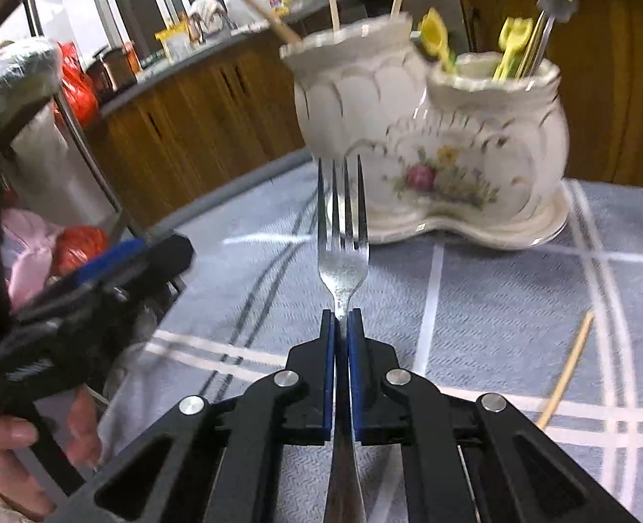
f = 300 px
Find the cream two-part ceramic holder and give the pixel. (441, 140)
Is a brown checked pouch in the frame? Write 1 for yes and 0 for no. 0
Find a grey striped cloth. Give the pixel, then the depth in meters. (490, 298), 0.169 m
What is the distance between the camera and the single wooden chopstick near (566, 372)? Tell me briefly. Maybe 0.116 m.
